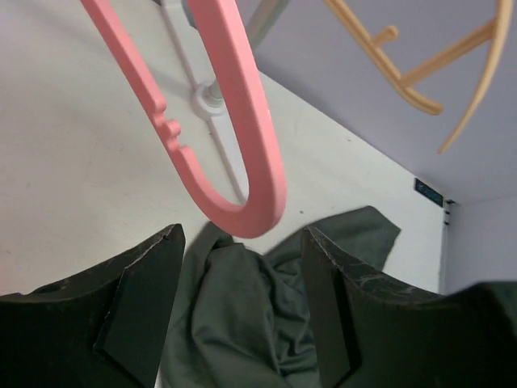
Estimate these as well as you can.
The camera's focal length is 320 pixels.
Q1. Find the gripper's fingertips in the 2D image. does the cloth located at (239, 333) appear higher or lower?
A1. lower

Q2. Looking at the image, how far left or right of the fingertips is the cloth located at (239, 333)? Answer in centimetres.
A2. 1.3 to the left

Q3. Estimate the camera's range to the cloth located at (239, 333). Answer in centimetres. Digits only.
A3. 43.3

